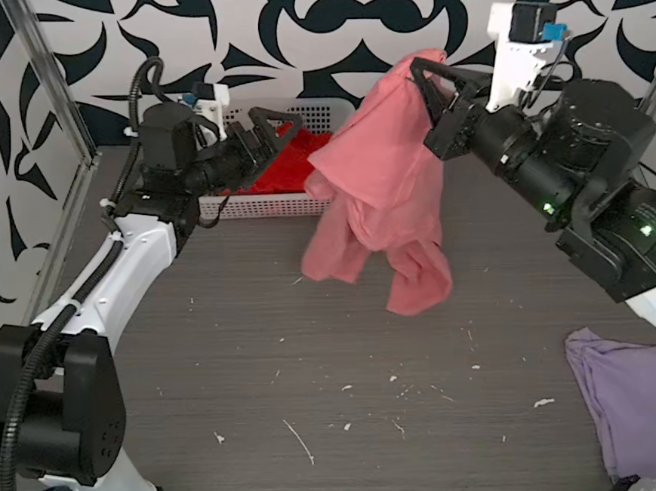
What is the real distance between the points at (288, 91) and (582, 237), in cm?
81.8
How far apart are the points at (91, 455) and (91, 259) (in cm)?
17.8
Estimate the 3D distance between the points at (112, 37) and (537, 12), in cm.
86.3
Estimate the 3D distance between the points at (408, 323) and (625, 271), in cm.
56.5
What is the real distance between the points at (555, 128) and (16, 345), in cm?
45.5
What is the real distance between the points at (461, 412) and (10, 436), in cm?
66.1
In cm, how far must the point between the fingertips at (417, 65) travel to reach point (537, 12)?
14.0
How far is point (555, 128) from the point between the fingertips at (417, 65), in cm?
18.1
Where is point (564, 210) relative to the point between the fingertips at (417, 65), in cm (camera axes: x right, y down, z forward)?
10.7, 14.4, -9.7
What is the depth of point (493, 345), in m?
0.951
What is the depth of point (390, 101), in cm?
60.3
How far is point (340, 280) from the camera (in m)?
1.014
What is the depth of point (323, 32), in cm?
107.8
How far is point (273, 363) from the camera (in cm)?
92.2
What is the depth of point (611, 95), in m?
0.417
